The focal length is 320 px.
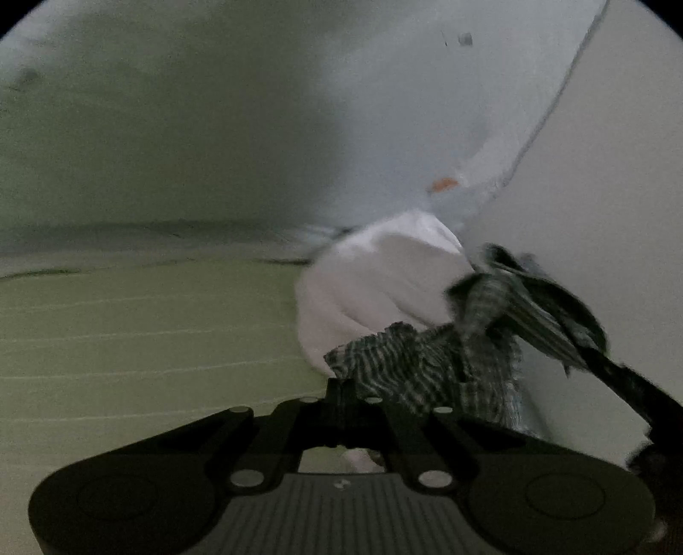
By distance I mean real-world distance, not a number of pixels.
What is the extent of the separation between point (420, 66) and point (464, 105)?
4.23 inches

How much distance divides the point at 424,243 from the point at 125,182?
0.450 metres

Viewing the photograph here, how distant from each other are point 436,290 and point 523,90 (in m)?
0.384

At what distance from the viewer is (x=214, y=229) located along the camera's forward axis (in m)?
0.413

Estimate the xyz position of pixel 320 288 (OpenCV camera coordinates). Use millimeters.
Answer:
(-31, -9, 385)

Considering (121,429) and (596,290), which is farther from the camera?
(596,290)

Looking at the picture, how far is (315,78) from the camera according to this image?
0.978ft

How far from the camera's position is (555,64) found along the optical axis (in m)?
0.348

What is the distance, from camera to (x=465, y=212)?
1.899 feet

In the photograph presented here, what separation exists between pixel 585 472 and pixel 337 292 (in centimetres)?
33.5

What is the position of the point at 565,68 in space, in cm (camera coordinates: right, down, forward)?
(39.6, -41.1, 35.3)

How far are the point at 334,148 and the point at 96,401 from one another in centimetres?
40.6

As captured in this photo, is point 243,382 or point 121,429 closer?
point 121,429

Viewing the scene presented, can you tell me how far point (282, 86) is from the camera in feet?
0.953

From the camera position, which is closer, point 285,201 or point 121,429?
point 121,429

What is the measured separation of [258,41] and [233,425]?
0.338 m

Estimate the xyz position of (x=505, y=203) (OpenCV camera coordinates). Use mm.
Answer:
(300, -175, 531)

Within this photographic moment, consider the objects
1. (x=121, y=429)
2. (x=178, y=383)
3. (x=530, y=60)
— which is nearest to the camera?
(x=121, y=429)

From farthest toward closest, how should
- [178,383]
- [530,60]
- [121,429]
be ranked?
[530,60], [178,383], [121,429]

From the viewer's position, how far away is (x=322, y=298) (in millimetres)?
380

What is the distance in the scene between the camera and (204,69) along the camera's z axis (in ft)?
0.772

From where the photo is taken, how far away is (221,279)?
1.307 ft

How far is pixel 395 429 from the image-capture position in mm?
79
